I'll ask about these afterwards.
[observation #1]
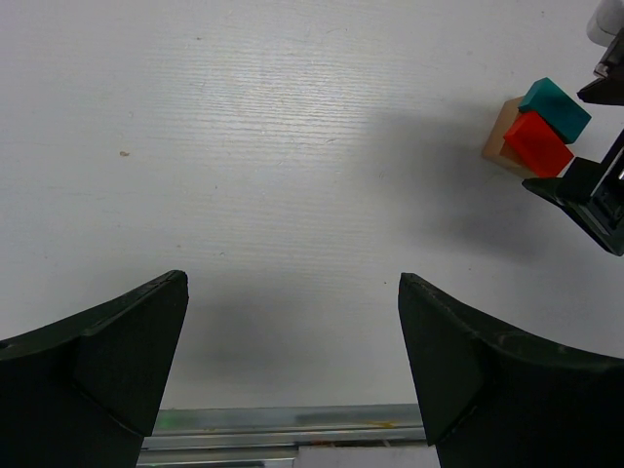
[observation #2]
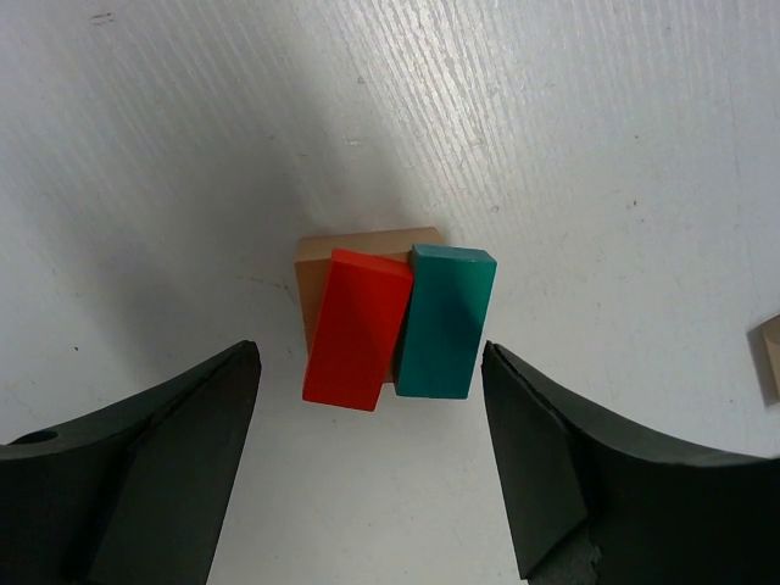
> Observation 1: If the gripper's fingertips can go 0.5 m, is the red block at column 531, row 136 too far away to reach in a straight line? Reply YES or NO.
NO
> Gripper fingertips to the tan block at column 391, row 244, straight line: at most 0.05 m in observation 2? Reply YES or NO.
YES
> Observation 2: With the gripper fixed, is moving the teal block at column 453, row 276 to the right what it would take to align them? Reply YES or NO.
NO
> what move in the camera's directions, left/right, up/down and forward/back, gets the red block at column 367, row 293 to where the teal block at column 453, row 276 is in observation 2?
right 0.026 m; up 0.005 m; back 0.000 m
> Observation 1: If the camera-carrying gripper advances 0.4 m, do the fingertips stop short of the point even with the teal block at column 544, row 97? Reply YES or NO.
NO
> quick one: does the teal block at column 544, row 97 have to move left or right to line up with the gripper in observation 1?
left
